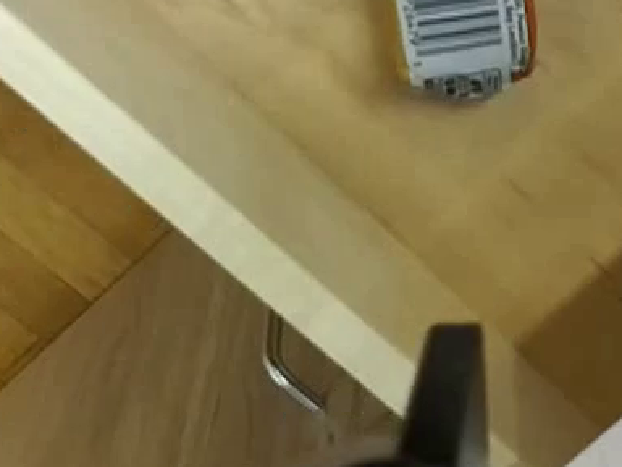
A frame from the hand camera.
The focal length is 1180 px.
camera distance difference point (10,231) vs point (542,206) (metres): 0.765
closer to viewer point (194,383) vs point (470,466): point (470,466)
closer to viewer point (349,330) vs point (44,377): point (349,330)
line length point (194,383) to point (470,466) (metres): 0.556
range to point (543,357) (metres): 0.397
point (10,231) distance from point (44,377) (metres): 0.194
